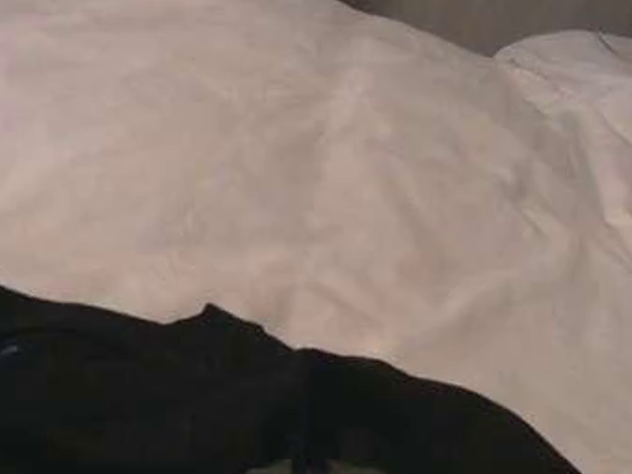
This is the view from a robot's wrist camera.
Seen from the camera, point (84, 248) lies at a depth of 36.9 cm.
Relative to the camera, point (566, 233) sits at a depth of 57.1 cm.
Between point (277, 86) and point (60, 80), the one lying at greater depth is point (277, 86).
Of point (51, 316) and point (276, 168), the one in front from the camera's view is point (51, 316).
The range from the camera to point (123, 400) is 24.6 cm.
The real-world distance between point (276, 168) and point (277, 86) is approximately 19.8 cm.
